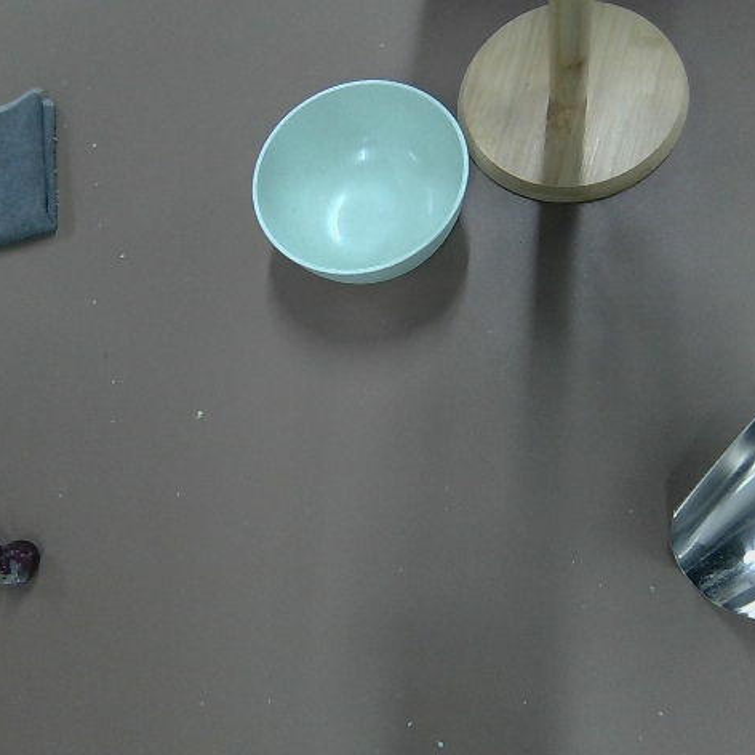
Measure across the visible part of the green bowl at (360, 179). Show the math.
Physical size ≈ 12.9 cm
Edge pixels: (260, 154), (459, 204)
Size in pixels = √((459 − 260)² + (204 − 154)²) = 205 px
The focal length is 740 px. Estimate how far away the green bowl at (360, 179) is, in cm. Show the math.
Distance from the camera = focal length × physical size ÷ size in pixels = 740 × 12.9 ÷ 205 = 46.6 cm
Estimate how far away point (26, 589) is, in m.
0.472
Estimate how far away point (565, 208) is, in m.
0.482
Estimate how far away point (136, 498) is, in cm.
47.7
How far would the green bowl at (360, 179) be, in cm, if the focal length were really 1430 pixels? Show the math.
Distance from the camera = focal length × physical size ÷ size in pixels = 1430 × 12.9 ÷ 205 = 90.0 cm
